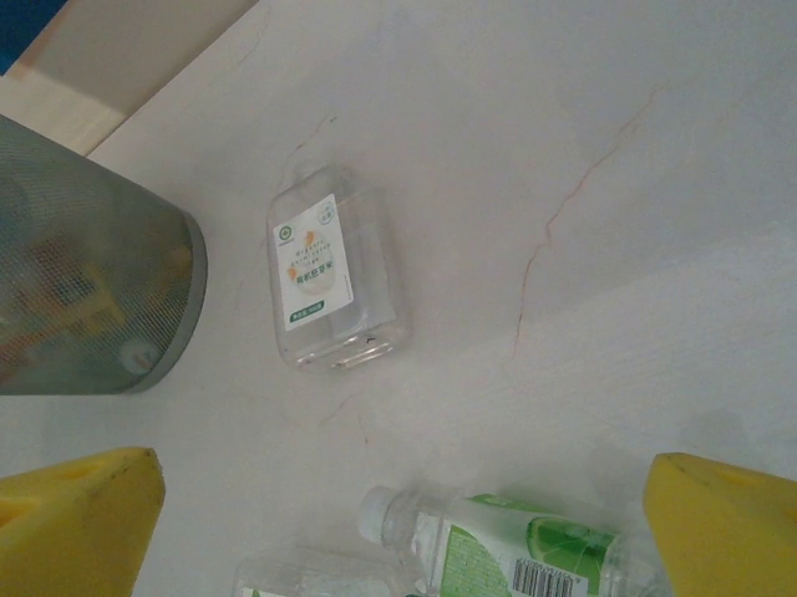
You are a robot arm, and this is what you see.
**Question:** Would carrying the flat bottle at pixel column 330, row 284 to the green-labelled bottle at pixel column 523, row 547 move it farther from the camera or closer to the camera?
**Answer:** closer

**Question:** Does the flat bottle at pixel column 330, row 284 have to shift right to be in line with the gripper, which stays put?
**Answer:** yes

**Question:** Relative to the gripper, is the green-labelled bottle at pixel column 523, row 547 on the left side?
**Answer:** no

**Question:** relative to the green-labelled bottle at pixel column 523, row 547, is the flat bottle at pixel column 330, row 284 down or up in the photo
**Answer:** up

